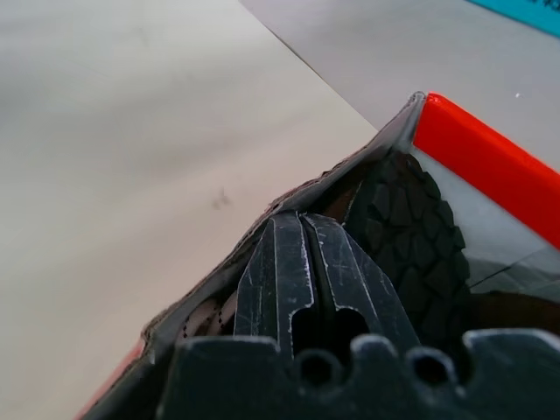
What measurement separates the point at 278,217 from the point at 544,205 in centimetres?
8.6

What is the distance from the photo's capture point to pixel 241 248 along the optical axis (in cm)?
9.9

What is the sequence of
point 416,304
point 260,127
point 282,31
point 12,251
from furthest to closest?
point 282,31 > point 260,127 > point 12,251 > point 416,304

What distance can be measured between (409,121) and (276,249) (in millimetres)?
74

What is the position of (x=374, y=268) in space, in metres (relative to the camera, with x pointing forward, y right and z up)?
(0.073, 0.021, -0.012)

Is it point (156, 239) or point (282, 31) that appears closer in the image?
point (156, 239)

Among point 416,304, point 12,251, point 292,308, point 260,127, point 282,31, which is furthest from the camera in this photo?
point 282,31

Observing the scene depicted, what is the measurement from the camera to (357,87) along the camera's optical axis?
0.213 meters

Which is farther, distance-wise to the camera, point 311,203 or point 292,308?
point 311,203

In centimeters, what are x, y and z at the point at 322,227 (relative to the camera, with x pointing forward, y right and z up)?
(8.5, 1.1, -0.4)

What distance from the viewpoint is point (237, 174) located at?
172 millimetres

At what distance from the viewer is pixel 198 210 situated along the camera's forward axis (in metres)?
0.159

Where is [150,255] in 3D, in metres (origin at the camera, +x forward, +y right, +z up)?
(0.146, -0.053, -0.019)

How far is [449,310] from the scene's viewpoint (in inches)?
3.90

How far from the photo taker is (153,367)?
67 mm

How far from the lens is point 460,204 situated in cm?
12.1

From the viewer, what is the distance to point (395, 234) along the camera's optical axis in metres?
0.104

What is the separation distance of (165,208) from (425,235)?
0.109m

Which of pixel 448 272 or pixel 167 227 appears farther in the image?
pixel 167 227

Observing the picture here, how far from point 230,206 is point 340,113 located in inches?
3.52

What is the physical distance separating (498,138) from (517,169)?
0.037ft

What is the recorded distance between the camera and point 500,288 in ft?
0.396

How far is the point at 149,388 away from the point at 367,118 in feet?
0.586
